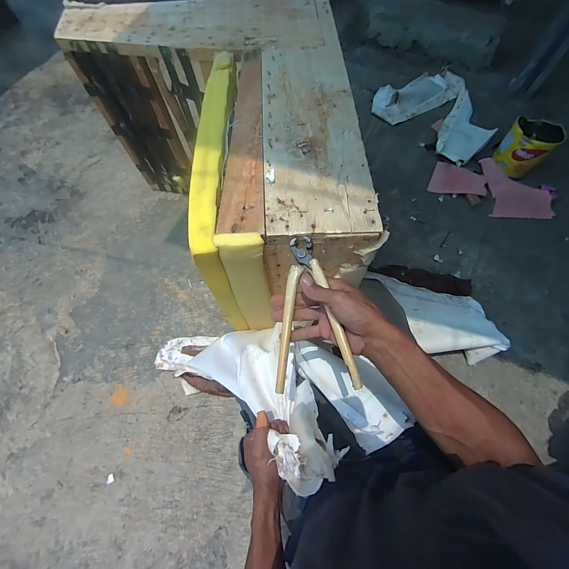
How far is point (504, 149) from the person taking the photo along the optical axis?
105.1 cm

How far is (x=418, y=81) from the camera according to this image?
1310 mm

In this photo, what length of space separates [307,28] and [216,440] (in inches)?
40.18

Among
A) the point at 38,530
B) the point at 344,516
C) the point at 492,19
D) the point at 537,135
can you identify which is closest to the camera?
the point at 344,516

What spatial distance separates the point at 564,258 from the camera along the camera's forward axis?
0.941m

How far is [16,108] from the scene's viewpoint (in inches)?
50.43

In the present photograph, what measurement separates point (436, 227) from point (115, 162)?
1.244m

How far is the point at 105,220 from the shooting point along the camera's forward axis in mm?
1055

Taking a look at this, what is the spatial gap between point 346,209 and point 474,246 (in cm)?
76.6

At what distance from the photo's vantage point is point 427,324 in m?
0.824

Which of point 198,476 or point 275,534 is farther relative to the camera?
point 198,476

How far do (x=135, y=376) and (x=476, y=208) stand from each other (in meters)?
1.248

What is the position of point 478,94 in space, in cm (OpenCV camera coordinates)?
(81.7, -80.2, 123.4)

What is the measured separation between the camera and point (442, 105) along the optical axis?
1.234 m

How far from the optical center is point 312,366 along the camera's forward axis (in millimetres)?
567

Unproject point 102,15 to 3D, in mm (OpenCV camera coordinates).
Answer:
(-428, -634, 689)

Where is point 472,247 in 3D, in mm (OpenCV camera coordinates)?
(631, -126, 983)

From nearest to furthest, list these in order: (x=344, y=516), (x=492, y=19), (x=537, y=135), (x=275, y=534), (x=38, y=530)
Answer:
1. (x=344, y=516)
2. (x=275, y=534)
3. (x=38, y=530)
4. (x=537, y=135)
5. (x=492, y=19)

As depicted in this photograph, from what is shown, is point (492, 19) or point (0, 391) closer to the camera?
point (0, 391)

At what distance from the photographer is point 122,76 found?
28.52 inches

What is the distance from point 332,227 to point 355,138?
19.8 cm

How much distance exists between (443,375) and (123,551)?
810 millimetres
